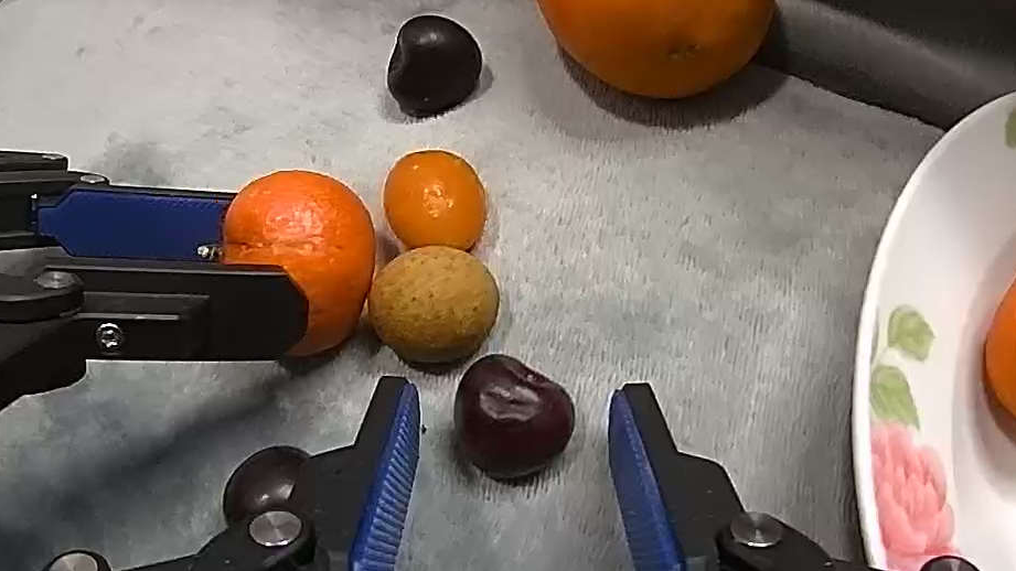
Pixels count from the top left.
Input: Estimate the width of the dark cherry: is it below 50 mm?
Output: yes
Input: Measured from the longan, is the small mandarin up or down in the camera frame?
Output: up
Input: Direction in the image for moving the dark cherry to the longan? Answer up or down.
Output: up
